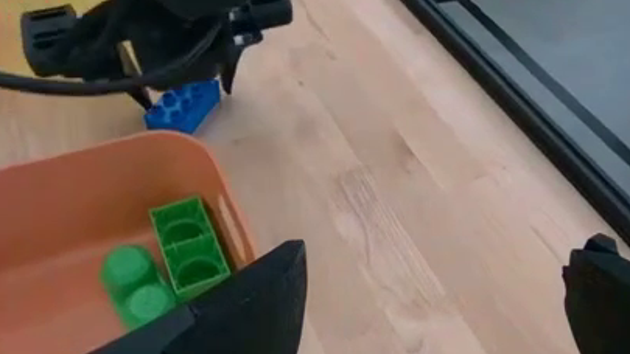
(1) Estimate the distance between the fingertips and the blue block seen at <185, 103>.
A. 13.7 inches
B. 27.8 inches
Solution: A. 13.7 inches
(2) What distance along the pointing axis separates the jaws from the orange tray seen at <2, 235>?
A. 4.4 inches
B. 6.4 inches
Solution: B. 6.4 inches
(3) The orange tray left of the gripper?
A. No
B. Yes
Solution: B. Yes
